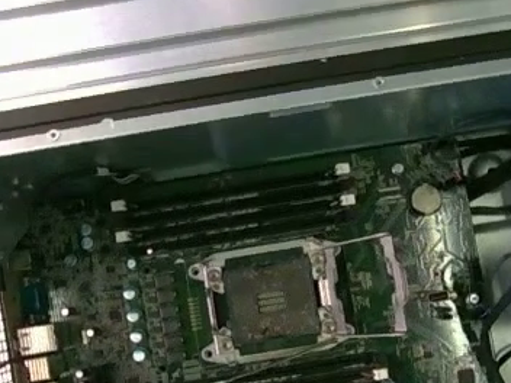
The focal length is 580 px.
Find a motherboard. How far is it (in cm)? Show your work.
Pixel: (307, 282)
Edge pixels: (29, 379), (468, 346)
Size in the image = sqrt((468 - 29)^2 + (379 - 346)^2) = 440 px
Physical size ≈ 28.7 cm
Distance = focal length * physical size / size in the image = 580 * 28.7 / 440 = 37.8 cm
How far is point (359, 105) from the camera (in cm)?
28.5
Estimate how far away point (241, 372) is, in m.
0.386
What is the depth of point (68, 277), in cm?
38.8
